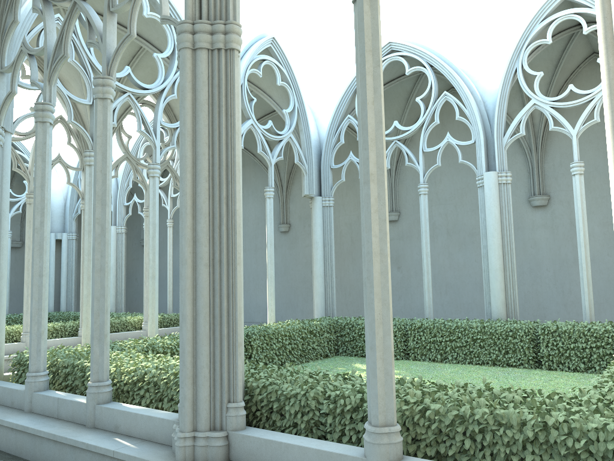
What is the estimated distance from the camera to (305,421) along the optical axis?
14.3 feet

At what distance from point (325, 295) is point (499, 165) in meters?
5.37

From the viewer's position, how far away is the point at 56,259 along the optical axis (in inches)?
861

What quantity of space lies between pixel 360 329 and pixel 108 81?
8.35 meters

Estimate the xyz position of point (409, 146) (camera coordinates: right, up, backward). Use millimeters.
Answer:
(3373, 2760, -17545)

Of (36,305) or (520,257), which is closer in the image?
(36,305)

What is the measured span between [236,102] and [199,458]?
2.97m

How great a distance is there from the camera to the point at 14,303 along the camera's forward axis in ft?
79.8

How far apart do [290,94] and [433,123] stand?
3.65m

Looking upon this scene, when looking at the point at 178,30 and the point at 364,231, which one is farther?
the point at 178,30

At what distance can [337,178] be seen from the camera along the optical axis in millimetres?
19127

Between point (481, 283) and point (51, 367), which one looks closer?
point (51, 367)

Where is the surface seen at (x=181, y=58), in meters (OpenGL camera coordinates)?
(-1.09, 1.50, -4.63)

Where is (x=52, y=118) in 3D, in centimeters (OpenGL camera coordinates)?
(-317, 139, -662)

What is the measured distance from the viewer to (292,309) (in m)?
20.0

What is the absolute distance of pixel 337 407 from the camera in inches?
164

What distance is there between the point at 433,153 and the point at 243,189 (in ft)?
27.1

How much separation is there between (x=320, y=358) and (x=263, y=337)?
6.66ft

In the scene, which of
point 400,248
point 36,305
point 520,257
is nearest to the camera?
point 36,305

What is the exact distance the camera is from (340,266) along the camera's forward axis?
18811mm

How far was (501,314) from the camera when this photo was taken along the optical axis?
11.1 m

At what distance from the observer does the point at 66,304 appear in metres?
21.3

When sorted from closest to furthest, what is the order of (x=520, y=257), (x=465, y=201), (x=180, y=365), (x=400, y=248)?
(x=180, y=365)
(x=520, y=257)
(x=465, y=201)
(x=400, y=248)
